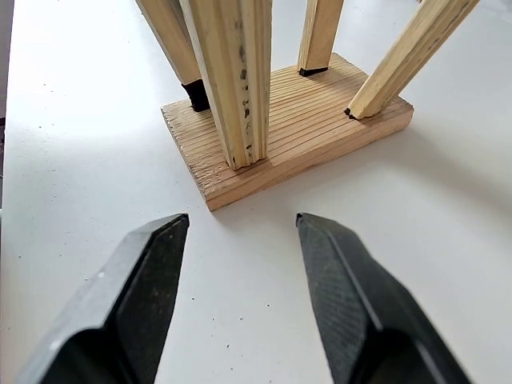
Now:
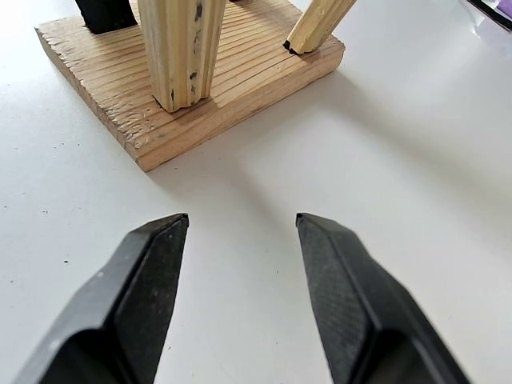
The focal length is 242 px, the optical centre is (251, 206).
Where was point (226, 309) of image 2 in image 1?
[321, 354]
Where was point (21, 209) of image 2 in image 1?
hidden
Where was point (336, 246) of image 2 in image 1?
on the gripper
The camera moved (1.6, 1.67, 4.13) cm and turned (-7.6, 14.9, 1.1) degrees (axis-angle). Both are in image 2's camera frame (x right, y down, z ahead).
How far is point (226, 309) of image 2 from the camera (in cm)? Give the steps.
Same point in image 1: (321, 354)
Lens distortion: small
Without the rotation = (321, 354) rotated by (7.6, -14.9, -1.1) degrees = (256, 308)
Disparity in x = 256 - 226 = 30 px
Pixels from centre = 256 - 251 = 5 px
Depth = (focal length * move right - pixels from centre * move ahead) / disparity = (242 * 1.6 - 5 * 4.13) / 30 = (387.2 - 20.65) / 30 = 366.55 / 30 = 12.2 cm
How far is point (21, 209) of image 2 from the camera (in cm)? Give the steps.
Same point in image 1: hidden, so can't triangulate
Depth by eye: about 13.2 cm
